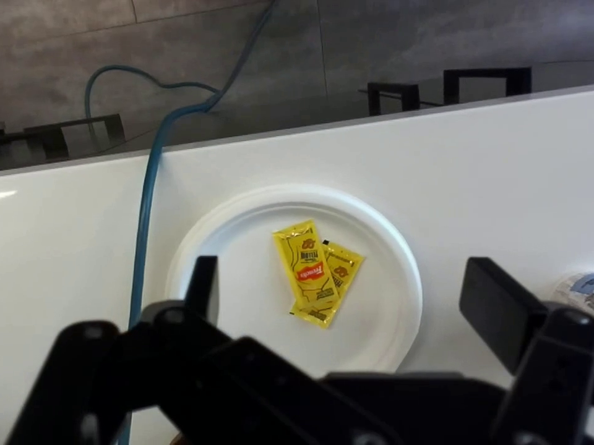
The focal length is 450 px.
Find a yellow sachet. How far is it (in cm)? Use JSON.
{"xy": [298, 245], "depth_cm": 39.8}
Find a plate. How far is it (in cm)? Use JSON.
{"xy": [364, 343], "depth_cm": 42.8}
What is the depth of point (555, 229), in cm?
38.9
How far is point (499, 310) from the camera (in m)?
0.136
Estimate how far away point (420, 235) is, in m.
0.397
